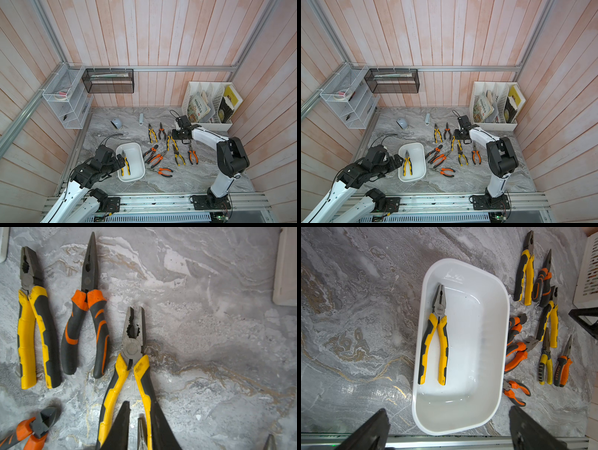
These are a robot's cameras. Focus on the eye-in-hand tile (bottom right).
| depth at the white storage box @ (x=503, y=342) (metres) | 0.228 |
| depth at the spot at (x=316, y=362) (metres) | 0.172 |
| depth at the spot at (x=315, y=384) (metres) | 0.172 |
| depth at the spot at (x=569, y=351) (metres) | 0.414 |
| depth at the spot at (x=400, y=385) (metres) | 0.218 |
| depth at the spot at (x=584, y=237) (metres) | 0.457 |
